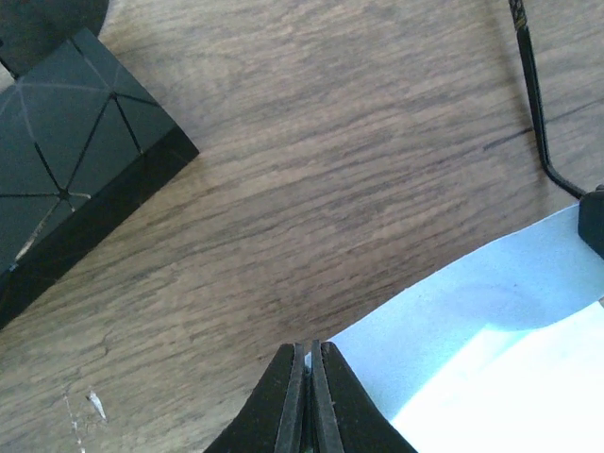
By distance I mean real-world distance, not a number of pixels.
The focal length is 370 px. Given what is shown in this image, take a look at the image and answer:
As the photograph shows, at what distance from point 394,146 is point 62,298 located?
0.151 metres

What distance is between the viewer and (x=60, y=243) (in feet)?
0.423

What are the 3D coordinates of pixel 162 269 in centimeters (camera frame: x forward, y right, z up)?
(15.0, -5.8, -1.6)

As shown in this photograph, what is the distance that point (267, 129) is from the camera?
0.523 feet

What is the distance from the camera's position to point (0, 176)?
12.0 centimetres

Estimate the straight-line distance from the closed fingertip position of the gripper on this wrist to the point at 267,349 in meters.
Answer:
0.055

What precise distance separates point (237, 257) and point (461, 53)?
0.134m

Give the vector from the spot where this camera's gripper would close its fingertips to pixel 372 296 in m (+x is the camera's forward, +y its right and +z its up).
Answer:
(0.054, 0.026, 0.008)

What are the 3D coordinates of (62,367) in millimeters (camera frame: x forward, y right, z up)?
(145, -96, -55)

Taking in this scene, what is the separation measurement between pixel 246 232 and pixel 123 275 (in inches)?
2.09

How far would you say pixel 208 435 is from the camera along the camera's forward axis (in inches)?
5.56

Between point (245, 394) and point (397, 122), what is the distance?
5.06 inches

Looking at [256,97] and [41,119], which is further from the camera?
[256,97]

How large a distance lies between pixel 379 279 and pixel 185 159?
9.3 cm

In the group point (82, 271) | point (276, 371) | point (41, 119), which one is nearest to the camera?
point (276, 371)

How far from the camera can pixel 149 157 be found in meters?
0.130

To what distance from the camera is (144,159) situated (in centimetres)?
12.9

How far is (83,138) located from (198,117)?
5.1 centimetres

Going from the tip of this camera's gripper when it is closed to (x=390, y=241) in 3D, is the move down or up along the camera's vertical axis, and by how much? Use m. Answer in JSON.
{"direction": "up", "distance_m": 0.030}

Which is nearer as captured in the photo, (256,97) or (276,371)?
(276,371)

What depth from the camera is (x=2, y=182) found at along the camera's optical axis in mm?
119

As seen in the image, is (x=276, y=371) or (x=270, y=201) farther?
(x=270, y=201)

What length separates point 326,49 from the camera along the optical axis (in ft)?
0.542

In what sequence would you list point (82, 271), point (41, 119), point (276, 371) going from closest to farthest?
point (276, 371) → point (41, 119) → point (82, 271)

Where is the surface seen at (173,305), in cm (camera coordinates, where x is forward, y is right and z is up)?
(14.8, -5.3, -3.0)

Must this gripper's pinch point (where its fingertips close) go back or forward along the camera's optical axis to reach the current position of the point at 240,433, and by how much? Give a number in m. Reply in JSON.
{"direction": "back", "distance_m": 0.042}

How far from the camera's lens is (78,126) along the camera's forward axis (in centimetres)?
12.2
